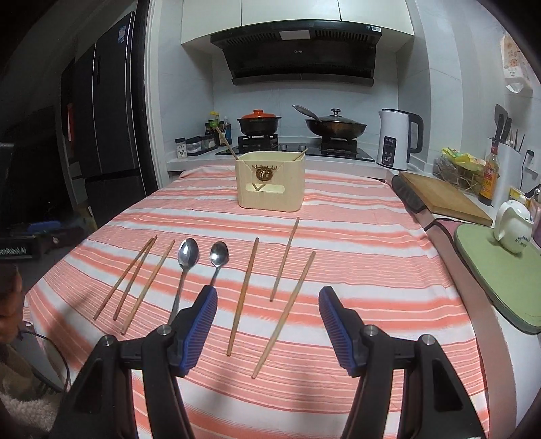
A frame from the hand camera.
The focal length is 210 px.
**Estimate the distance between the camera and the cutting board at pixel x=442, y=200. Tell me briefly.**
369mm or so.

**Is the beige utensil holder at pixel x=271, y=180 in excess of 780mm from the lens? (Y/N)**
N

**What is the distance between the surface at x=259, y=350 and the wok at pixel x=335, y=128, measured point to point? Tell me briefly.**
About 941mm apart.

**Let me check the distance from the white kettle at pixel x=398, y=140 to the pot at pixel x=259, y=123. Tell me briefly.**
Just about 683mm.

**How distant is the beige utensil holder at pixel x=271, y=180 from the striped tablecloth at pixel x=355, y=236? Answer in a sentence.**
It comes to 226mm.

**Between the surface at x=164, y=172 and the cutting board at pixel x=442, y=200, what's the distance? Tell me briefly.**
Somewhere around 1146mm.

